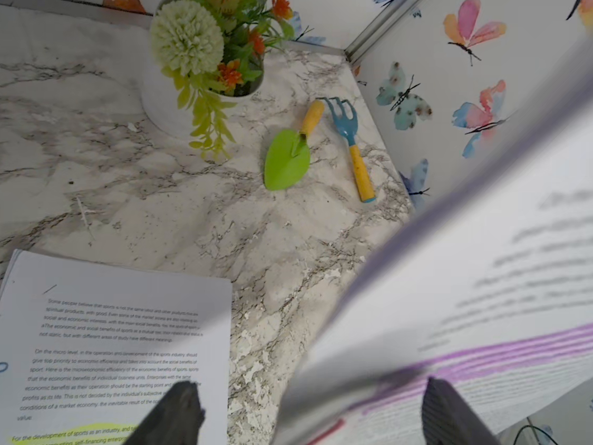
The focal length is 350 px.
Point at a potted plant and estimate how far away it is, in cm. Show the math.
Pixel: (216, 26)
Edge pixels: (158, 7), (263, 65)
Size in pixels = sqrt((263 - 158)**2 + (65 - 7)**2) = 120 px
Physical size ~ 12.0 cm
Depth = focal length * physical size / size in pixels = 350 * 12.0 / 120 = 35.0 cm
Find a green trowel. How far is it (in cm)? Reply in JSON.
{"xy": [286, 165], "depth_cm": 53.1}
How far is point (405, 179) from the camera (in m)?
0.846
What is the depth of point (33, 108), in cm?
36.4
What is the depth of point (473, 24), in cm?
70.3
